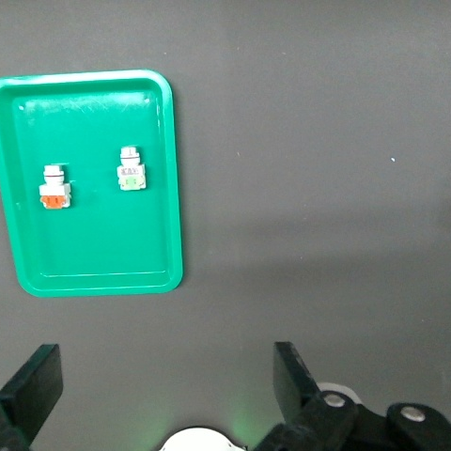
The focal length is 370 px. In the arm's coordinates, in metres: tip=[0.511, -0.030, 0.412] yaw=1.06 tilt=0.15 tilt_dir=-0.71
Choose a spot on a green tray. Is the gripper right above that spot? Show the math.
Green tray: at (112, 243)
Spot straight below the gripper: (193, 206)
Gap right in the picture ~ -0.132 m
Gap up in the picture ~ -0.059 m
Picture right, in the arm's axes = (cos(yaw), sin(yaw)) = (cos(1.06), sin(1.06)) = (0.489, 0.872)
Picture up, in the arm's axes = (-sin(yaw), cos(yaw)) = (-0.872, 0.489)
Move = gap right * picture right + gap up * picture up = -0.132 * (0.489, 0.872) + (-0.059) * (-0.872, 0.489) = (-0.013, -0.144) m
Goal = tip + move = (0.511, -0.030) + (-0.013, -0.144) = (0.498, -0.174) m
Length of the move = sqrt((-0.013)**2 + (-0.144)**2) = 0.145 m
Lined up (within 0.02 m)? 0.145 >= 0.02, so no
